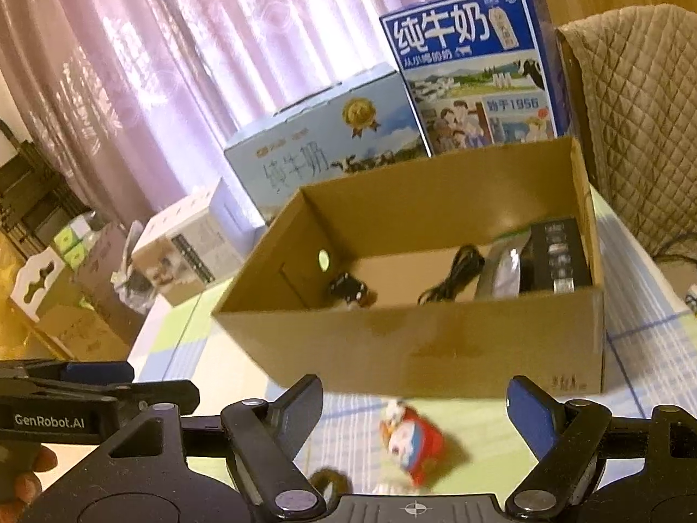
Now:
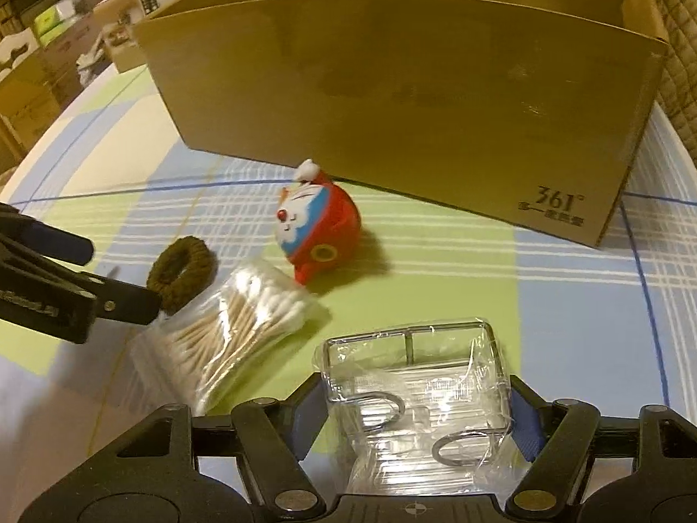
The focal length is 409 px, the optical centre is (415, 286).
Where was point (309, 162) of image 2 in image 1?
[394, 405]
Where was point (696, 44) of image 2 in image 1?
[645, 126]
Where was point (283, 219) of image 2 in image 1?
[397, 453]
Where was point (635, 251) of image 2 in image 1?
[629, 383]
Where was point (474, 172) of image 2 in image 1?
[506, 381]
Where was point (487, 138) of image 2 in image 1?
[508, 363]
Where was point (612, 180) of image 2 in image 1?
[595, 362]
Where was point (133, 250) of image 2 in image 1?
hidden
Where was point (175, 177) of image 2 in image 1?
hidden
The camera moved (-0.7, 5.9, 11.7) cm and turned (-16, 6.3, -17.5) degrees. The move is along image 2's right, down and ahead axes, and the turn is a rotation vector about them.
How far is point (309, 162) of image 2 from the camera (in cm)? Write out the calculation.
Same point in image 1: (394, 405)
Lens distortion: too large to triangulate
Estimated depth ≈ 21.9 cm
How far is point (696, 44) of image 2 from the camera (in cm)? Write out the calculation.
Same point in image 1: (645, 126)
Lens distortion: too large to triangulate
Estimated depth ≈ 42.5 cm
